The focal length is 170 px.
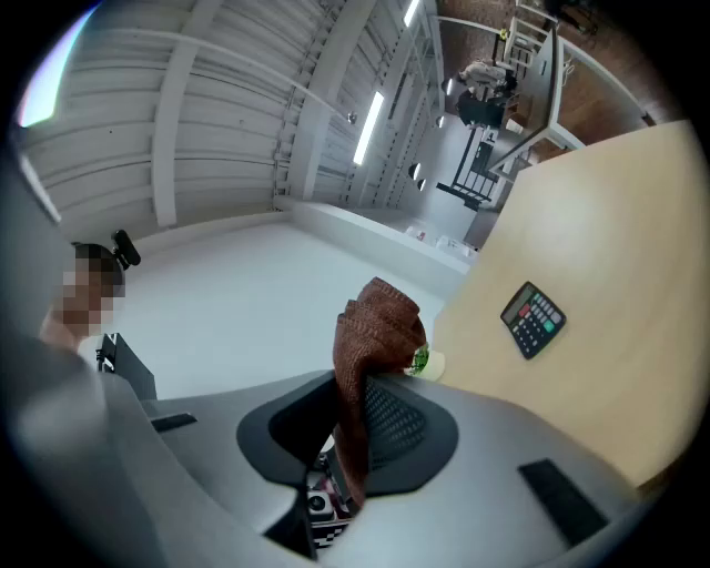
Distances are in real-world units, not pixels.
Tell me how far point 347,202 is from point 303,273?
10.744 ft

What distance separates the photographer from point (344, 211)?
6.674ft

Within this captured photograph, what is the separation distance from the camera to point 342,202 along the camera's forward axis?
3.59 meters

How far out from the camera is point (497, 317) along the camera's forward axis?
1.359 feet

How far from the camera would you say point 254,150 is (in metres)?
1.40

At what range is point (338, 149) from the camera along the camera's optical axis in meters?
2.54

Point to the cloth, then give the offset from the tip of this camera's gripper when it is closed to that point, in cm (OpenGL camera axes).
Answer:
(379,316), offset (2.3, 3.3, 0.7)

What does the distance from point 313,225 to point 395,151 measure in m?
4.69

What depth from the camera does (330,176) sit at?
2771 mm

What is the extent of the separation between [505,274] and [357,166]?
3.89m

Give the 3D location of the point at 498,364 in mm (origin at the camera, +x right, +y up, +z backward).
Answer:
(363, -201, -314)

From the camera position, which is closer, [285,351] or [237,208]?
[285,351]

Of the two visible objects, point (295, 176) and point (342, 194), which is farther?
point (342, 194)

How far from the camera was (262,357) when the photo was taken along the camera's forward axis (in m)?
0.56

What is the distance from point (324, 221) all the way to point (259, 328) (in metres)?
1.39

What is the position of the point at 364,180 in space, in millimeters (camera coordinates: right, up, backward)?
(256, 2346, -3430)

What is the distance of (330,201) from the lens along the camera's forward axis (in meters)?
3.19

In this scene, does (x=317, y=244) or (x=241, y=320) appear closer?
(x=241, y=320)
